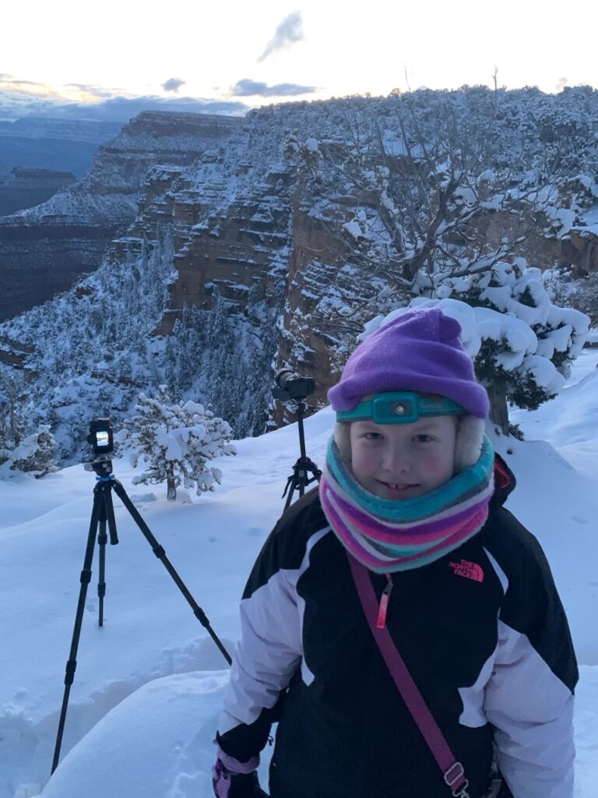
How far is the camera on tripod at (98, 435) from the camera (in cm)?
276.6
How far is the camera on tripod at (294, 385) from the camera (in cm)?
296.9
